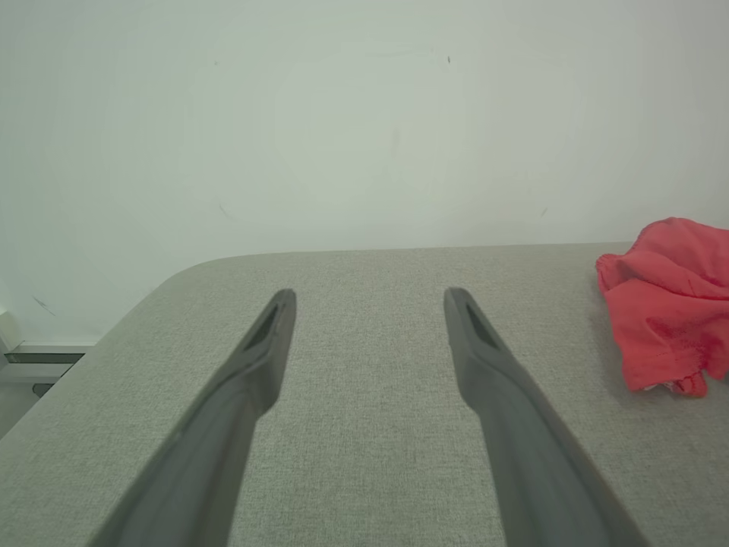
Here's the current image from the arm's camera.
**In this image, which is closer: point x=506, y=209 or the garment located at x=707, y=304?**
The garment located at x=707, y=304.

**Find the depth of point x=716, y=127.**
Approximately 602 mm.

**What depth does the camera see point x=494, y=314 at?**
Approximately 351 mm.

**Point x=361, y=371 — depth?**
Approximately 299 mm.

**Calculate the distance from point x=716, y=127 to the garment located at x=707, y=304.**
Approximately 567 mm.

